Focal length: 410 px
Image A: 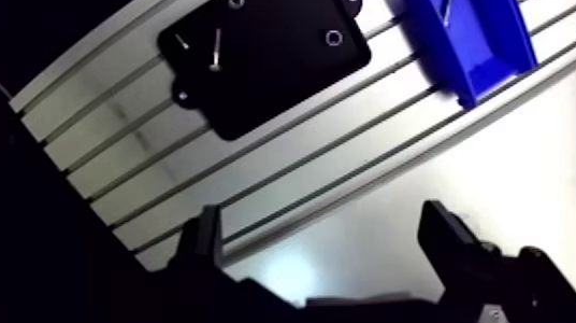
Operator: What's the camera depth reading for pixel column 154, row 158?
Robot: 19.7 in.
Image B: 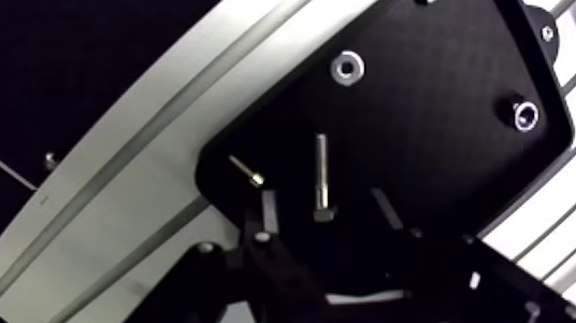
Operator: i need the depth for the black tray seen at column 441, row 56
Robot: 8.2 in.
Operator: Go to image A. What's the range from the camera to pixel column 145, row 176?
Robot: 19.8 in.
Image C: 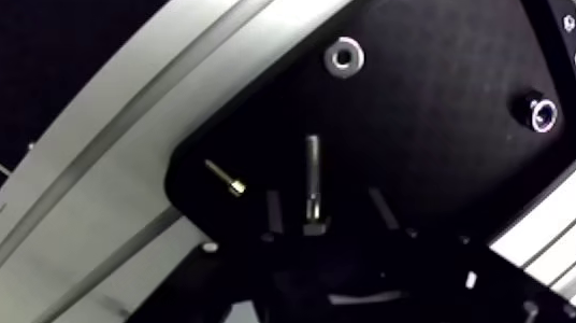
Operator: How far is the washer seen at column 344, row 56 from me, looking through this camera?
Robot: 6.8 in.
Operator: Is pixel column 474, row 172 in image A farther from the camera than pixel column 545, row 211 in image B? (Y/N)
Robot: Y.
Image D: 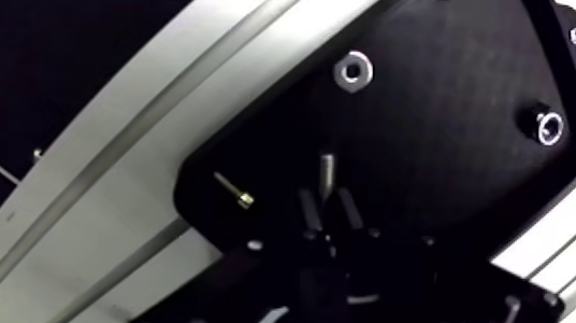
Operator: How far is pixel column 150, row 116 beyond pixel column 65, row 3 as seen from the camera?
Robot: 1.2 in.
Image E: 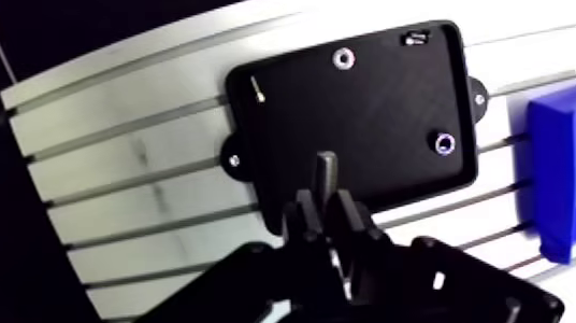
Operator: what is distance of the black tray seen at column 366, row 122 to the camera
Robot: 13.5 in.
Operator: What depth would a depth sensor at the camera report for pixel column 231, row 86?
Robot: 12.5 in.
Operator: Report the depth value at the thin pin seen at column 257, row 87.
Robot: 12.8 in.
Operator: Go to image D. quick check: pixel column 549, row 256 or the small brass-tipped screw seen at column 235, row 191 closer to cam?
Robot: The small brass-tipped screw seen at column 235, row 191.
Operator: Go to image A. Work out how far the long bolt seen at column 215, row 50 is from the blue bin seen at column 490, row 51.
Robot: 13.5 in.
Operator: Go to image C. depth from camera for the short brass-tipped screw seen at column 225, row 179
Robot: 7.2 in.
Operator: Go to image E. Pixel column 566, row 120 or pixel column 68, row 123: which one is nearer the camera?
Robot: Pixel column 566, row 120.
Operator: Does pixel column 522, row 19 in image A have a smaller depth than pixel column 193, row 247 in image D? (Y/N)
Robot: N.
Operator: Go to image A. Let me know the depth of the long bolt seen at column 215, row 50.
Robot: 17.1 in.
